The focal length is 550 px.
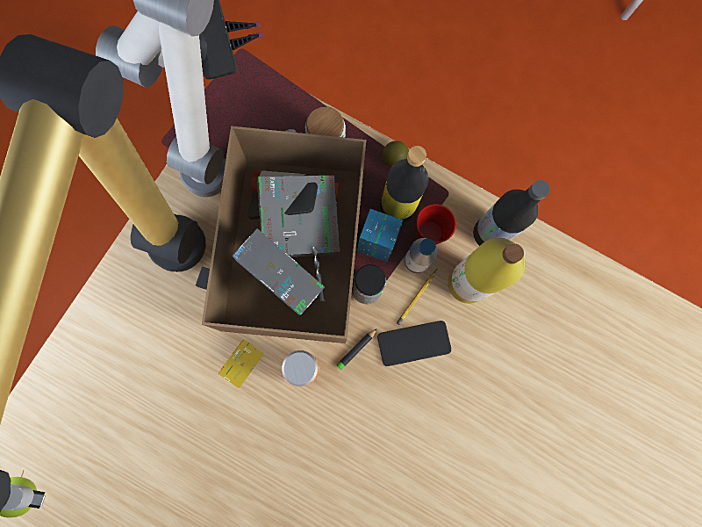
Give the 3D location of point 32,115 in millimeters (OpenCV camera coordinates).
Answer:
(-349, -162, 603)

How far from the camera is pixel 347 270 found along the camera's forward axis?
3.851ft

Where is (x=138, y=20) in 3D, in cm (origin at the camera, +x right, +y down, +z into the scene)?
(-32.5, -37.0, 84.0)

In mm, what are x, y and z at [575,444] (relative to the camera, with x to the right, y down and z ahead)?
(457, 370, 1122)

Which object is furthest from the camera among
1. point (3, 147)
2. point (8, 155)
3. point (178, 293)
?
point (3, 147)

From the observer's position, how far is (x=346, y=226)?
1.192 meters

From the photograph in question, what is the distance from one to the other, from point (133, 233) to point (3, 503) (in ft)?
1.681

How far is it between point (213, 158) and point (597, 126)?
4.709ft

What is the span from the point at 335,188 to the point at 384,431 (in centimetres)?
50.5

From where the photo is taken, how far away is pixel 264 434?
110.9cm

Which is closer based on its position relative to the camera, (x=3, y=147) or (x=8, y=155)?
(x=8, y=155)

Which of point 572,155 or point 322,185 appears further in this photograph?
point 572,155

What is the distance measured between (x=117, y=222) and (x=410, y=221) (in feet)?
3.564

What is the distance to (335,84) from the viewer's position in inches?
75.85

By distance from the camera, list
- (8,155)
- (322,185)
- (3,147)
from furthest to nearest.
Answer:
(3,147) > (322,185) > (8,155)

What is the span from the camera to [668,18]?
2015 mm

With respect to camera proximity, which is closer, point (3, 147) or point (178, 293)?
point (178, 293)

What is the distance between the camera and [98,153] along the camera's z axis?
71.8 centimetres

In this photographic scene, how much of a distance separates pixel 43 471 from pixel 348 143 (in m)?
0.880

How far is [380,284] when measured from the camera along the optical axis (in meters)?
1.041

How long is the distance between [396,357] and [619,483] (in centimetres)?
51.5

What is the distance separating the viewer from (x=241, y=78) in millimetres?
1255

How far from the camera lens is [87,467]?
108.7cm
